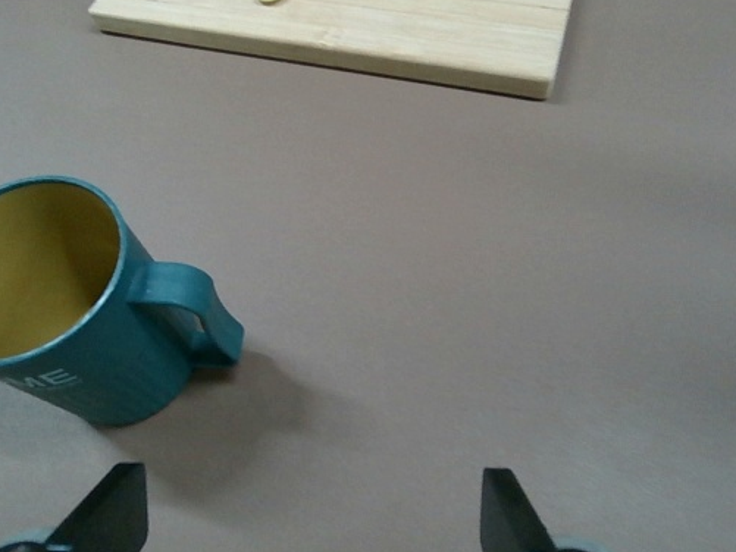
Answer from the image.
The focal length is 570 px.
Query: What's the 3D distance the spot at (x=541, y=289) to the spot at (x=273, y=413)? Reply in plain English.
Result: The distance is about 149 millimeters.
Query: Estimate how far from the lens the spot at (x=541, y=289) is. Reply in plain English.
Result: Looks like 295 millimeters.
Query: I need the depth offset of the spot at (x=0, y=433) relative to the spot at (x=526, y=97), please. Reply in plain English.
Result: Depth difference is -83 millimeters.
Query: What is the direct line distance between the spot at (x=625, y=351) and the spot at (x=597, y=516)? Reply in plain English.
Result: It comes to 79 millimeters.
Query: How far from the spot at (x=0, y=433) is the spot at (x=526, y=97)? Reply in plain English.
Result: 351 millimeters or so.
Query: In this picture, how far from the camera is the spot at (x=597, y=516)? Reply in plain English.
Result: Its depth is about 242 millimeters.
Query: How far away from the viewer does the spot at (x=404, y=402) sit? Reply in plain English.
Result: Looks like 271 millimeters.
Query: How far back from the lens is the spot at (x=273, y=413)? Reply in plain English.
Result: I'd estimate 273 millimeters.
